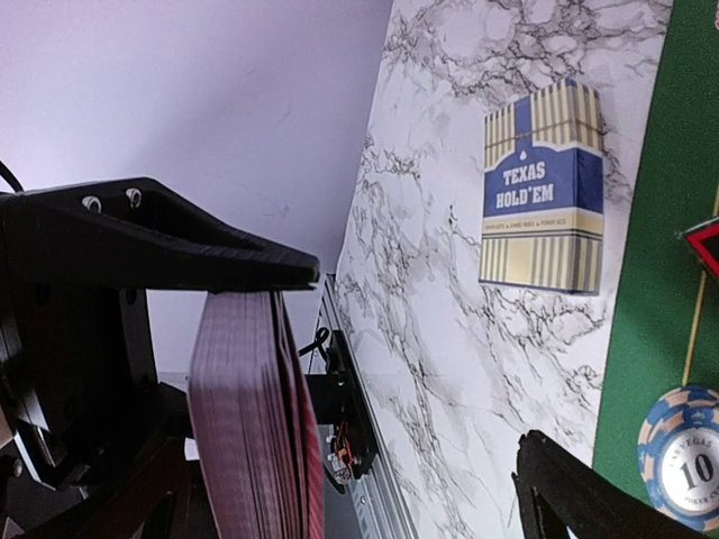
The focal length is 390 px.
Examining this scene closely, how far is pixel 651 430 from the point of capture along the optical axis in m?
0.093

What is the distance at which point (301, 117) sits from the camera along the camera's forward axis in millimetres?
483

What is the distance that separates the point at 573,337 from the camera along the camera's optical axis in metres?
0.148

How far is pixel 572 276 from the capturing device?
0.131 m

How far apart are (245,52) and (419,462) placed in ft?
1.592

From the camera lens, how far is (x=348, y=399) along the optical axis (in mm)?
425

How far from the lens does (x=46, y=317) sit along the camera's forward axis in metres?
0.085

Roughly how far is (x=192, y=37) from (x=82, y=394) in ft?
1.501

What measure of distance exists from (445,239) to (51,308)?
0.238 meters

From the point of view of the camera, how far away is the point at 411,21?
34.0 centimetres

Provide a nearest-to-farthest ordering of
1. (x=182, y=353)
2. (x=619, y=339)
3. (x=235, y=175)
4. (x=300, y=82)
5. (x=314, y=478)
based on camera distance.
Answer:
(x=314, y=478), (x=619, y=339), (x=300, y=82), (x=235, y=175), (x=182, y=353)

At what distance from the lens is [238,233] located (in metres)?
0.111

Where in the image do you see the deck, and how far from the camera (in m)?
(249,427), 0.054 m

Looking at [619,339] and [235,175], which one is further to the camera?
[235,175]

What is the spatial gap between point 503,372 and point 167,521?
17.4cm

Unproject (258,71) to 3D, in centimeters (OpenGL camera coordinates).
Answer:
(-11.6, 24.8, -44.1)

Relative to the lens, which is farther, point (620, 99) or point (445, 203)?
point (445, 203)

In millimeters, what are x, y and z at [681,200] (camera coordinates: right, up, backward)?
(114, 23, -98)
